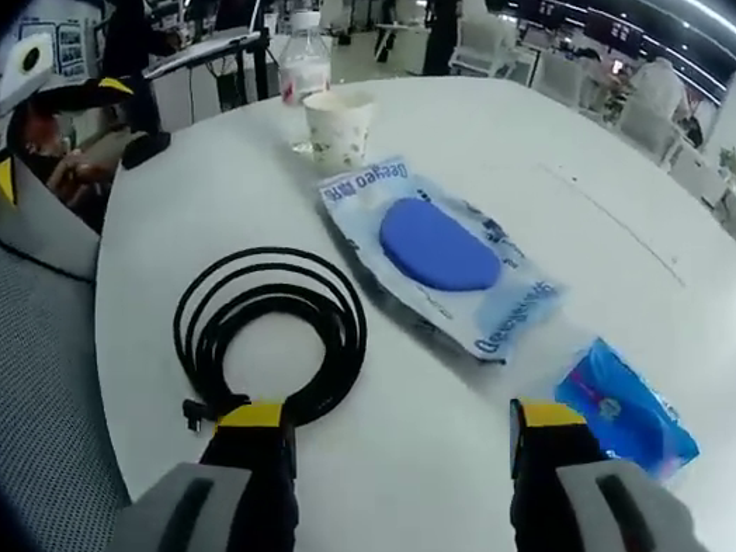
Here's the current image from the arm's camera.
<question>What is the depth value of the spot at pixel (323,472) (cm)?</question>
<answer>13.3 cm</answer>
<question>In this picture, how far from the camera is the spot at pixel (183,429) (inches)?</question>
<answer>5.5 in</answer>
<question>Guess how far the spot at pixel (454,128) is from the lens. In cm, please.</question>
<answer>41.6 cm</answer>
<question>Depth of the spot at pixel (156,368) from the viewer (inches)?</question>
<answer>6.4 in</answer>
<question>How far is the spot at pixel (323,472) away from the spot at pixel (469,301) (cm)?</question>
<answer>14.6 cm</answer>
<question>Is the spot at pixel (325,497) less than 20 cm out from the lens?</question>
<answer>yep</answer>
